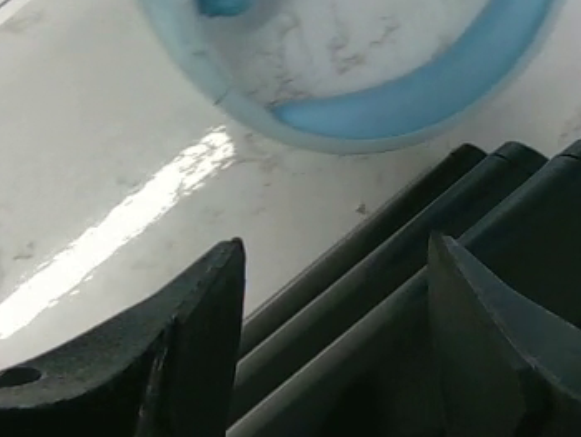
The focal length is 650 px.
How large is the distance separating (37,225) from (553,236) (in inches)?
9.08

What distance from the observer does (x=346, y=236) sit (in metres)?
0.31

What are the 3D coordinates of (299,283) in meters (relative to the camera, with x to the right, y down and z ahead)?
(0.005, 0.030, 0.306)

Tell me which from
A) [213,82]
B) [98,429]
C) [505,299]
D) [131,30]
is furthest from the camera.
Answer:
[131,30]

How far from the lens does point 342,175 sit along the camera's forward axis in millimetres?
313

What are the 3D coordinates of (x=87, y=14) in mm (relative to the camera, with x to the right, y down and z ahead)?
(-94, -95, 304)

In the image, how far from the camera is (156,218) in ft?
1.03

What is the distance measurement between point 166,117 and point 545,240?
183 mm

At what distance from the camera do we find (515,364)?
0.260 ft

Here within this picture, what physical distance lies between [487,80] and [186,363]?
215mm

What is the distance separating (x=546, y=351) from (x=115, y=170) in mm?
259

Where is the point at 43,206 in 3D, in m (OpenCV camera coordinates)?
(-0.115, -0.006, 0.314)

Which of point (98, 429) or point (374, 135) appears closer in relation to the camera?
point (98, 429)

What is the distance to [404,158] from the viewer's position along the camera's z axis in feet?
1.02

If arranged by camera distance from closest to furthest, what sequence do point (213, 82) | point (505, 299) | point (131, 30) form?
1. point (505, 299)
2. point (213, 82)
3. point (131, 30)

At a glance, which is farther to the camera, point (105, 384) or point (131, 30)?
point (131, 30)

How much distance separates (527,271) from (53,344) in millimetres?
224

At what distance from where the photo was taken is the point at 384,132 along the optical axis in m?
0.27

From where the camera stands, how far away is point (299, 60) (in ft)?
1.01

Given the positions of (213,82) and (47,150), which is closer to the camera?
(213,82)

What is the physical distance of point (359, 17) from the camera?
30.5 cm

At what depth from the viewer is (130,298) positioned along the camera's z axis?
31.9 centimetres

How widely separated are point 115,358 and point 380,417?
0.441ft
